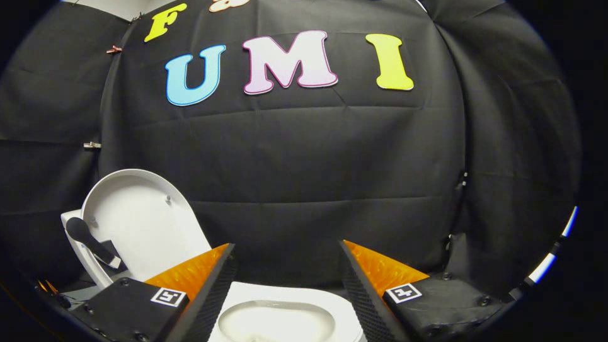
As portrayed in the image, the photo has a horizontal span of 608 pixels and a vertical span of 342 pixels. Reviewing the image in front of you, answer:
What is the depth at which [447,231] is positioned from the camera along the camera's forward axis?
0.726m

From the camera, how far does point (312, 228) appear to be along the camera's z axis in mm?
744

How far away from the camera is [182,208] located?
0.442 metres

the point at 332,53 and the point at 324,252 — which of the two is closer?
the point at 332,53

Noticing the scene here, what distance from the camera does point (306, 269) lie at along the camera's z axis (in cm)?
76.7

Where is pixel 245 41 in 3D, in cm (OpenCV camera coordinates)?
(-23.5, -62.3, 66.1)

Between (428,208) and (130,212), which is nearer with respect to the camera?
(130,212)

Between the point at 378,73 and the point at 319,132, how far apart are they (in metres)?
0.363

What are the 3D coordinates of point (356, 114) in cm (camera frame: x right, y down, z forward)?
(19.2, -22.6, 68.3)

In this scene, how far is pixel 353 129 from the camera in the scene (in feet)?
2.266

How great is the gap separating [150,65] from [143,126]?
0.402 m

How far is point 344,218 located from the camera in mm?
734

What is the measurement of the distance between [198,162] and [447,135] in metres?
1.030

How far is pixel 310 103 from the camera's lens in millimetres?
685

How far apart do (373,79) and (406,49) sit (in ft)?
0.888

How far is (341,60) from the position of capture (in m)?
0.657

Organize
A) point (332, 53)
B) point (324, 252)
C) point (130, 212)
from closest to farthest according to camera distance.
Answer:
point (130, 212)
point (332, 53)
point (324, 252)
